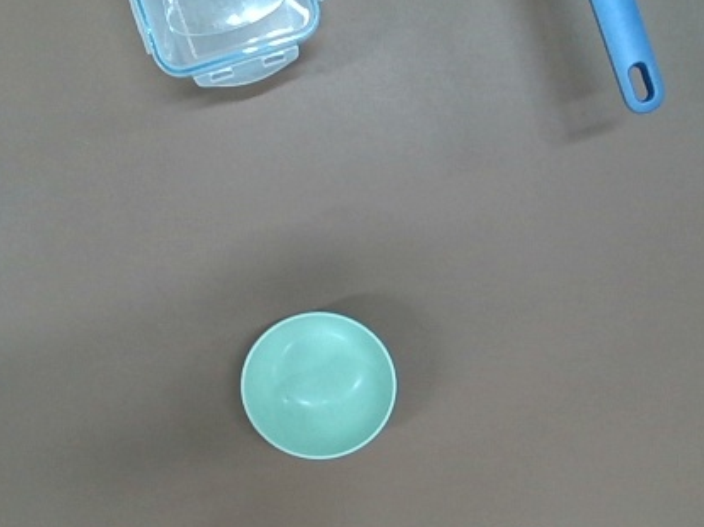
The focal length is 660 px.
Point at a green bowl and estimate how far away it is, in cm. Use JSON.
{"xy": [318, 377], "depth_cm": 61.2}
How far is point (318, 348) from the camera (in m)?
0.604
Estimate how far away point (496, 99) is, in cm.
56.9
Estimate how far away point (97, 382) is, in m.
0.609
